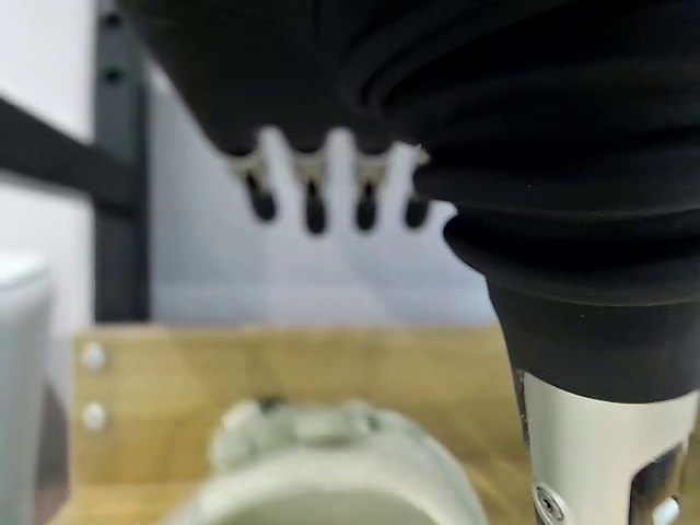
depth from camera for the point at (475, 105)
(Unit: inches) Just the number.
2.4

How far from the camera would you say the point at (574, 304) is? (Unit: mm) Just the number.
78

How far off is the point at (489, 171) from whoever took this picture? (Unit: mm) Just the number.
64

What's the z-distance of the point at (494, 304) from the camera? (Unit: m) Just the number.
0.095

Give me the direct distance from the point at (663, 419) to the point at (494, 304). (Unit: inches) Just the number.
2.0

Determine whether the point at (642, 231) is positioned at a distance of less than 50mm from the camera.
No

